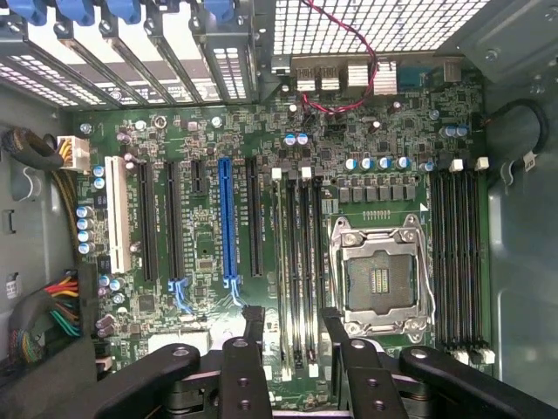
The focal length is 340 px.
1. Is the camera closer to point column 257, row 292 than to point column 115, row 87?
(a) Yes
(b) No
b
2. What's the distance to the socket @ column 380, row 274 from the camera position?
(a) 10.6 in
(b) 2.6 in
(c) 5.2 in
a
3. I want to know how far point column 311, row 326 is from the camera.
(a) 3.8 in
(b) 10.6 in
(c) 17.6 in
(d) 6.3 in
b
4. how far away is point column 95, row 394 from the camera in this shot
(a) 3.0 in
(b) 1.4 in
a
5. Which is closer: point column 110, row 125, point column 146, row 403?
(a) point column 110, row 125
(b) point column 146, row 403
b
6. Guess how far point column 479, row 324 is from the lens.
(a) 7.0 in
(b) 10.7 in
b
